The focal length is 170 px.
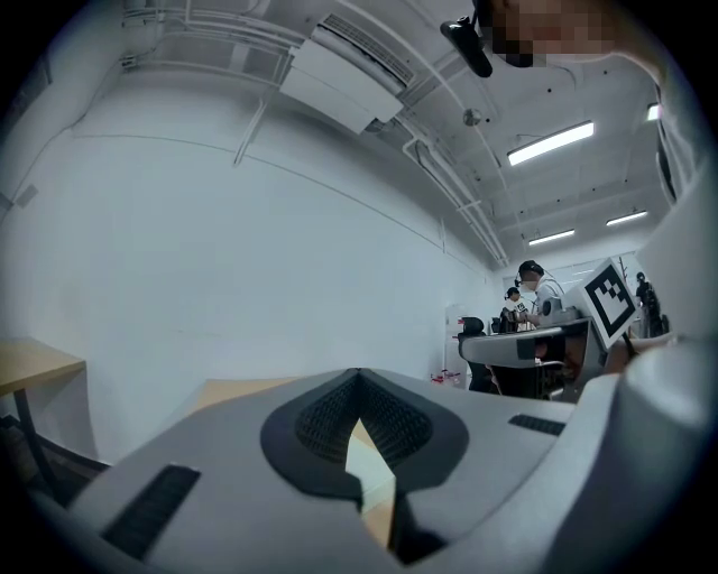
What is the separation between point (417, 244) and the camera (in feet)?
6.521

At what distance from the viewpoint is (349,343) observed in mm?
1183

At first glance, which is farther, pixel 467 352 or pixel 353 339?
pixel 353 339

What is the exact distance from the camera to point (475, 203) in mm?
2139

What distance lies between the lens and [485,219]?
249.9cm

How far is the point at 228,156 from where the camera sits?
0.812 meters

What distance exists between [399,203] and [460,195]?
1.113 metres

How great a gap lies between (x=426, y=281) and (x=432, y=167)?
1.387 m

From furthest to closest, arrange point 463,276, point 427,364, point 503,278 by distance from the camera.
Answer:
point 503,278 → point 463,276 → point 427,364

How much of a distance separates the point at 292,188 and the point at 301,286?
0.725 metres

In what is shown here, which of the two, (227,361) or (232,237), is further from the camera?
(232,237)

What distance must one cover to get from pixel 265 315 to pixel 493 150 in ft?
11.176

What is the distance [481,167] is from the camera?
2491 mm

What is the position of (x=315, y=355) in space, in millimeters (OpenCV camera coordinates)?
(-273, 451, 1016)

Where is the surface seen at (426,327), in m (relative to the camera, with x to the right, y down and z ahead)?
(0.782, 0.488, 1.829)

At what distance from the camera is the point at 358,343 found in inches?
48.45

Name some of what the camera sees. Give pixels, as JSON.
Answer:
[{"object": "laptop", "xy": [368, 462]}]

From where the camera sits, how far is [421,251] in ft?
6.600
